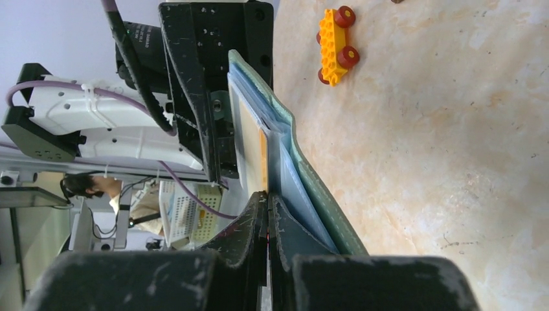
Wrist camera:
(1) Should the hand be moved left or right to match up with the green cover at x=332, y=223? Tell me briefly.
Solution: In this image, the green cover at x=332, y=223 sits on the gripper's right.
